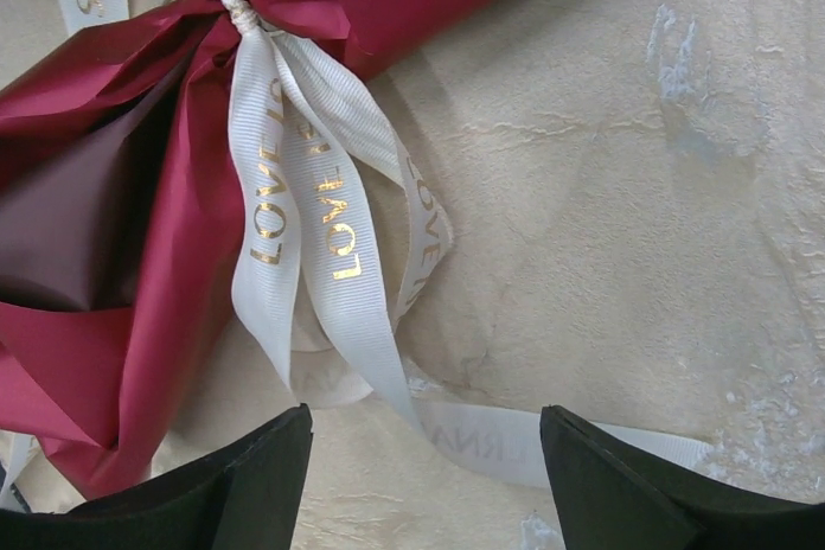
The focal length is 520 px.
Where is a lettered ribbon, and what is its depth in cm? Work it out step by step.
Location: (296, 139)
Edge pixels: (237, 312), (445, 215)
Size in pixels = √((445 − 237)² + (312 − 215)²) = 230 px
True size ≈ 7.1 cm
Distance = focal length × true size ÷ size in pixels = 520 × 7.1 ÷ 230 = 16.1 cm
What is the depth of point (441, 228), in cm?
17.0
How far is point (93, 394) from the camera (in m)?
0.15
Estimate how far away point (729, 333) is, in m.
0.16
